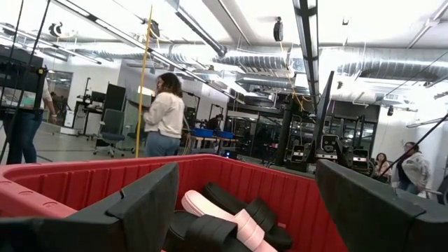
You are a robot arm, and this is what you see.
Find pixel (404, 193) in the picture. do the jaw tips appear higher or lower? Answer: higher
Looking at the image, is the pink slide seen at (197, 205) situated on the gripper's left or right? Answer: left
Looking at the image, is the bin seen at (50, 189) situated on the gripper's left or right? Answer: left
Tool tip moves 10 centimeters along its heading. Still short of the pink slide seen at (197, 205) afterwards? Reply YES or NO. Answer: YES
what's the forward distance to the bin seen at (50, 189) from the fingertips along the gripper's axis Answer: around 14.0 centimeters
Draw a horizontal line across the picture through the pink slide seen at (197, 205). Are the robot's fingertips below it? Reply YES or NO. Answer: NO
